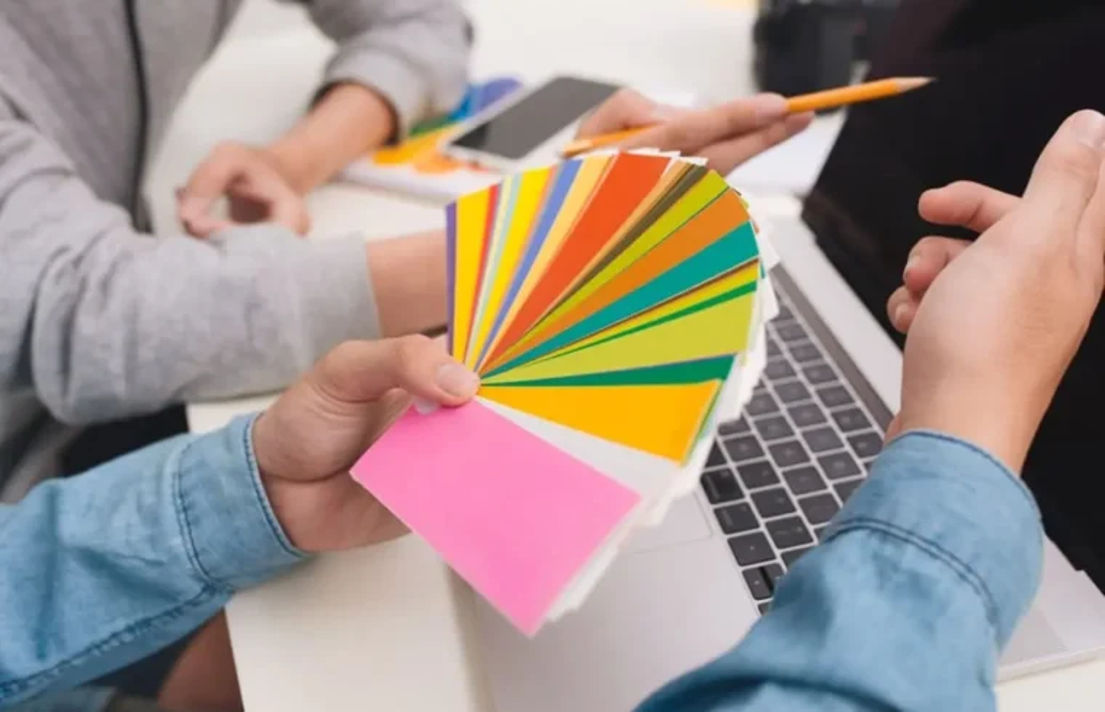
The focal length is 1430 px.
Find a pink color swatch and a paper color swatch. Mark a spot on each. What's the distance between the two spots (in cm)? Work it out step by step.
Pink color swatch: pixel (496, 504), depth: about 44.3 cm
Paper color swatch: pixel (576, 369), depth: about 46.2 cm
Offset across the image: about 4.9 cm
Depth offset = 46.2 - 44.3 = 1.9 cm
Distance = sqrt(offset across the image^2 + depth offset^2) = sqrt(4.9^2 + 1.9^2) = 5.3 cm
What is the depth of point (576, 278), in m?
0.490
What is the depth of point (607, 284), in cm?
48.2
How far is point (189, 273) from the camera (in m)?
0.614
